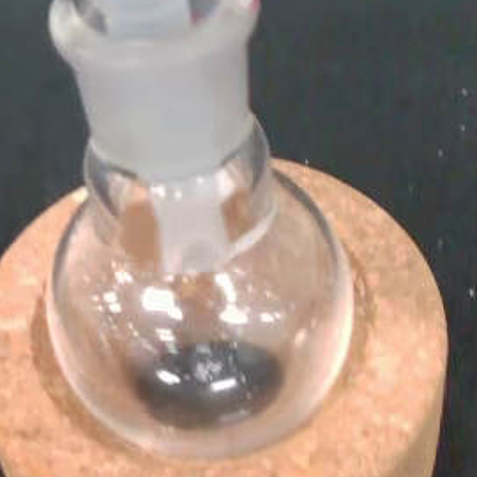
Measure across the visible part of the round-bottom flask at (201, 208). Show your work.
True size ≈ 3.8 cm
Endpoints: (62, 240), (300, 187)
Apparent size = √((300 − 62)² + (240 − 187)²) = 244 px
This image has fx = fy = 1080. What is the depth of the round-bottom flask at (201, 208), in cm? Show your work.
Distance from the camera = focal length × true size / apparent size = 1080 × 3.8 / 244 = 16.8 cm
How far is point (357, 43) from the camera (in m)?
0.261
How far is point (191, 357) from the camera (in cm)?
15.8
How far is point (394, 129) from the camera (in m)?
0.240
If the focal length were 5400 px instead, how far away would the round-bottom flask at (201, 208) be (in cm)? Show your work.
Distance from the camera = focal length × true size / apparent size = 5400 × 3.8 / 244 = 84.1 cm
